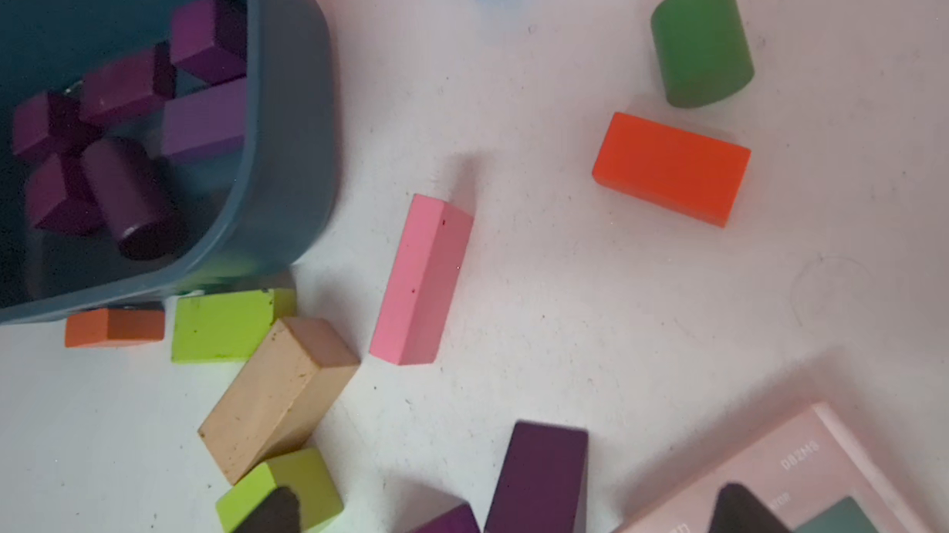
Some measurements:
The fingertips would draw level with the pink calculator near (824, 455) after a forward move of 4.7 centimeters.
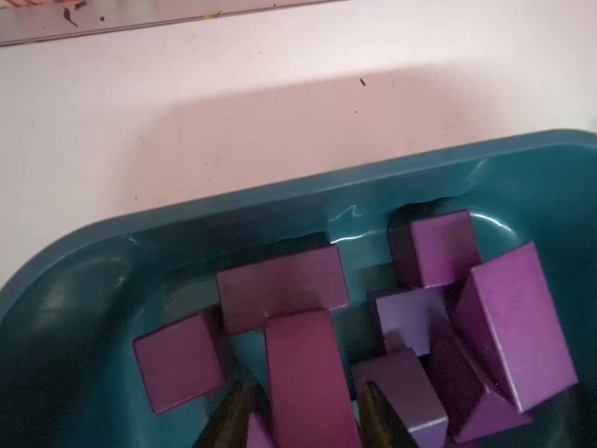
The fingertips would draw level with the tilted purple bar near (305, 339) after a forward move of 2.6 centimeters.
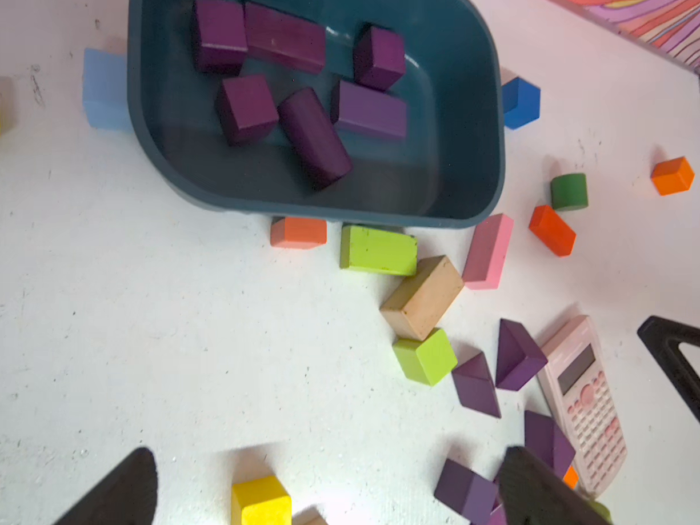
The fingertips would draw level with the storage bin near (492, 166) after a forward move of 21.4 centimeters.
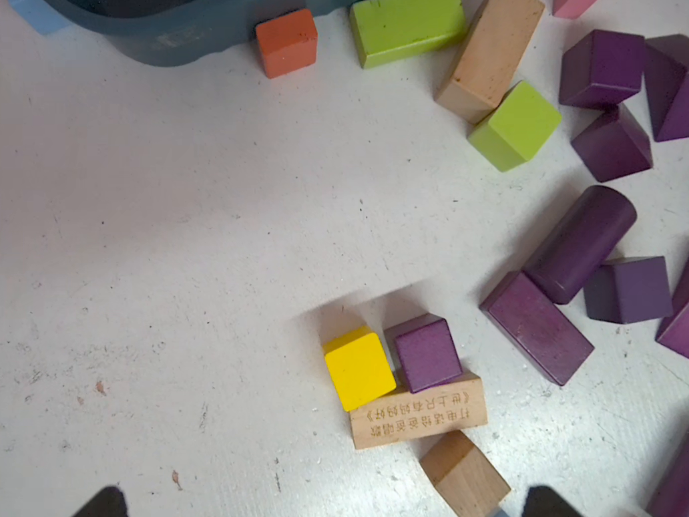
The fingertips would draw level with the yellow cube near (360, 369) after a forward move of 11.5 centimeters.
